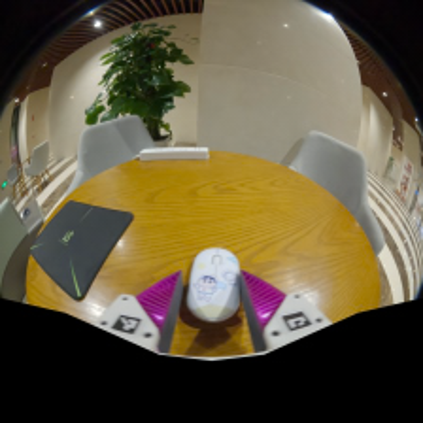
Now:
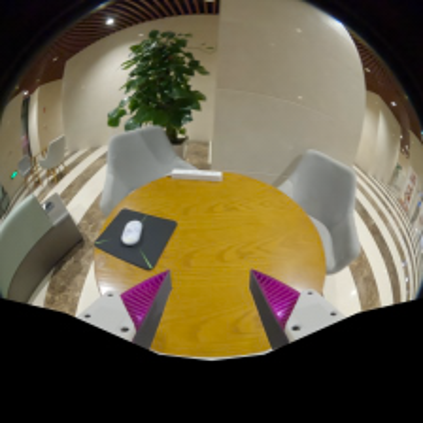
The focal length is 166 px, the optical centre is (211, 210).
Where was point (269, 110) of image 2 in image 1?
[262, 86]
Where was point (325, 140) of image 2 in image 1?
[326, 122]
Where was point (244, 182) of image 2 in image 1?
[241, 159]
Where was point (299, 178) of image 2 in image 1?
[303, 163]
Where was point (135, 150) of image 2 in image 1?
[108, 142]
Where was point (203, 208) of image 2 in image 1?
[179, 191]
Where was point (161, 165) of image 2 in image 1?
hidden
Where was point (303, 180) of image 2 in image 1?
[308, 166]
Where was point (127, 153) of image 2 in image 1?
[99, 147]
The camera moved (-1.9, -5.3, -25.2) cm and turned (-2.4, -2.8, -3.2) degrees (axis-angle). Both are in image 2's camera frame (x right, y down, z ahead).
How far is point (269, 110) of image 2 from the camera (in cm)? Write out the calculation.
Match in image 1: (262, 86)
Lens distortion: too large to triangulate
Depth by eye ≈ 94.9 cm
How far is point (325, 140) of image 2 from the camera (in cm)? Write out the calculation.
Match in image 1: (326, 122)
Lens distortion: too large to triangulate
Depth by eye ≈ 105.8 cm
